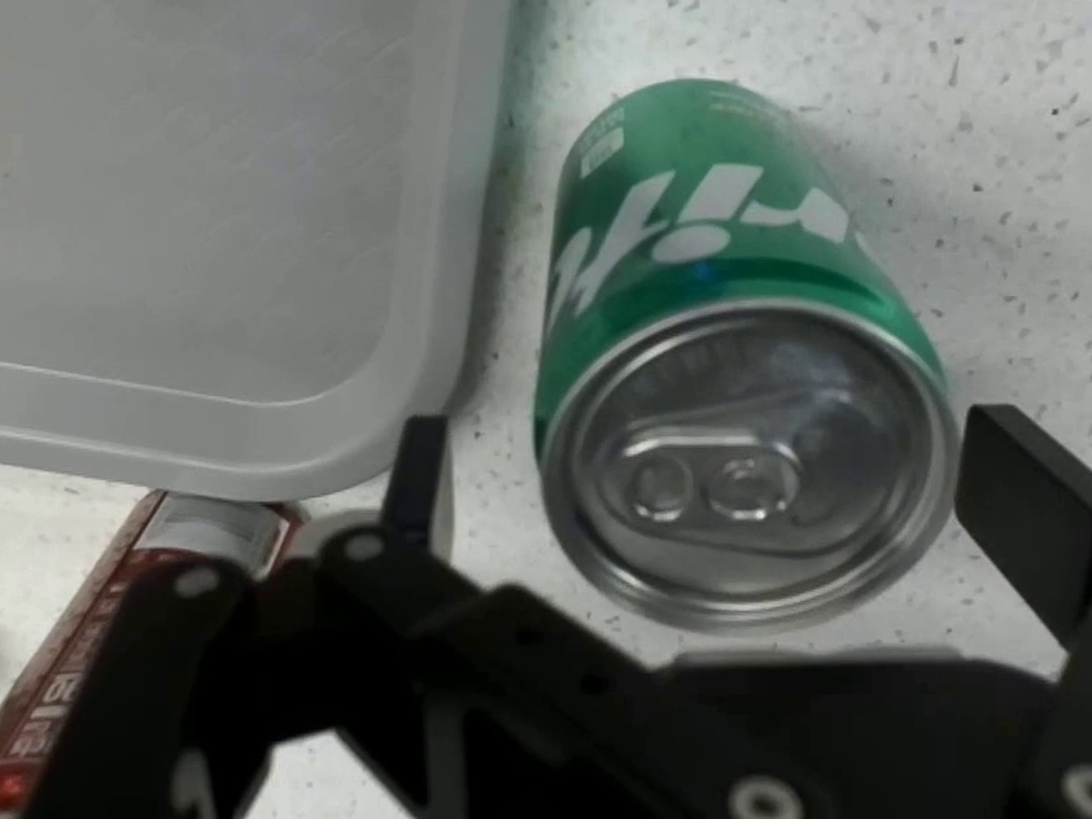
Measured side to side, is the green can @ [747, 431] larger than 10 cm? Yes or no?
no
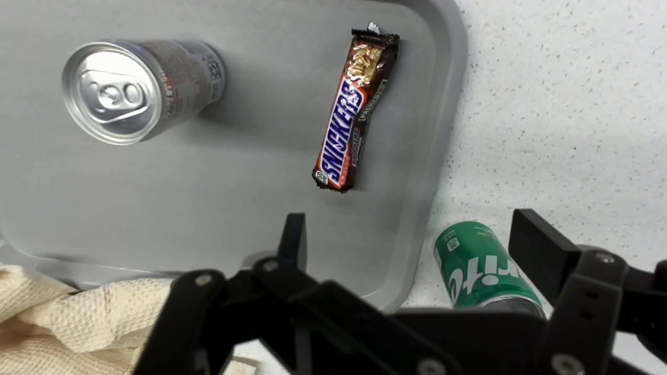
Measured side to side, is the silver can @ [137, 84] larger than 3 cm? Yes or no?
yes
